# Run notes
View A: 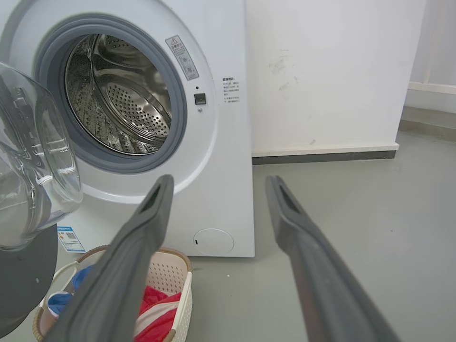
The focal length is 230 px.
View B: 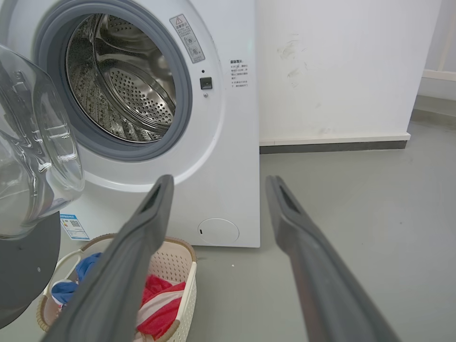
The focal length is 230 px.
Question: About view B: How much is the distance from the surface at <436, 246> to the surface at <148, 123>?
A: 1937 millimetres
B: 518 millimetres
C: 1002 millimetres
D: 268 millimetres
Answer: C

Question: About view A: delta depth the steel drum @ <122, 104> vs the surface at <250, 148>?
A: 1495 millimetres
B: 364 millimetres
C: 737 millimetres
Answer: B

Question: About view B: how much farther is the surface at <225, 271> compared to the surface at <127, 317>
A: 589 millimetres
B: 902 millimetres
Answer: A

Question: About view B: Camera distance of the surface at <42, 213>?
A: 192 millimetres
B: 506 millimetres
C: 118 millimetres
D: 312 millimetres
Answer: D

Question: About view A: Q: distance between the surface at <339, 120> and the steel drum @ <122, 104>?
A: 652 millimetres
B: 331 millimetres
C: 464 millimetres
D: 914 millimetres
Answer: D

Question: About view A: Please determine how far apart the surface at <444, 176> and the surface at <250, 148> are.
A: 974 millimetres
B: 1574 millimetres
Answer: A

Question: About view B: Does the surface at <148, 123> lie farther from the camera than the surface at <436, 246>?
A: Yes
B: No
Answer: A

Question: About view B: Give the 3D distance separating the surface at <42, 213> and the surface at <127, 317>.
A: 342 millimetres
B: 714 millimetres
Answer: A

